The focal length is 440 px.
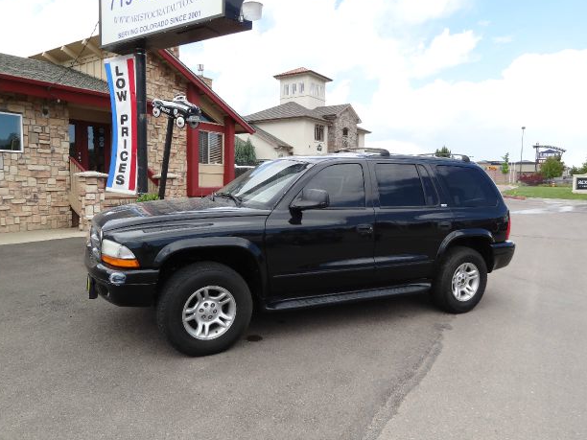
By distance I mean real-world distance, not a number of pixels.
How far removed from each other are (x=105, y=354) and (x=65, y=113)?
963cm

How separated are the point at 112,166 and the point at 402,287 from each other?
6414mm

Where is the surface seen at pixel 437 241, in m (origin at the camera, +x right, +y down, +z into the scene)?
(1.61, 0.24, 4.95)

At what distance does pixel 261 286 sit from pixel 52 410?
6.03 ft

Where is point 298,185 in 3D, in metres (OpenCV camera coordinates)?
(0.05, -0.34, 4.33)

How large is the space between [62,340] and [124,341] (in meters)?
0.58

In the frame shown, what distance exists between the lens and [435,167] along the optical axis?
5.19 metres

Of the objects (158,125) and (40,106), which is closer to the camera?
(40,106)

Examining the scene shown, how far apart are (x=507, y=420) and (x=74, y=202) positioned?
440 inches

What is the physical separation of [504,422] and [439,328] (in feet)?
5.89

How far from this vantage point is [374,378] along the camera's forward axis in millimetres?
3499

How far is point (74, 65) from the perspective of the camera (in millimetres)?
14966

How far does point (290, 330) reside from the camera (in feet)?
14.9

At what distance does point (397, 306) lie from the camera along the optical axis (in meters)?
5.42

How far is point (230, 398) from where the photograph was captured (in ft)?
10.4

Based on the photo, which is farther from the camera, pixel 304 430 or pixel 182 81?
pixel 182 81

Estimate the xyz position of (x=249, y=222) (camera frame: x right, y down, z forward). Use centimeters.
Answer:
(-39, 3, 398)

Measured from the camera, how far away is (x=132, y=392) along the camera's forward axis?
3222 mm

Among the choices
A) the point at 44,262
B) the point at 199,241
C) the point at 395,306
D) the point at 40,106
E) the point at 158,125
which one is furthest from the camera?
the point at 158,125

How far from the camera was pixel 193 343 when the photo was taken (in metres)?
3.77

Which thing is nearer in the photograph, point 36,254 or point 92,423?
point 92,423

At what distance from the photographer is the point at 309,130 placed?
3917 cm

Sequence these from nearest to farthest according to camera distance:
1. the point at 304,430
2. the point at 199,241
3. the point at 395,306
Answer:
the point at 304,430 → the point at 199,241 → the point at 395,306
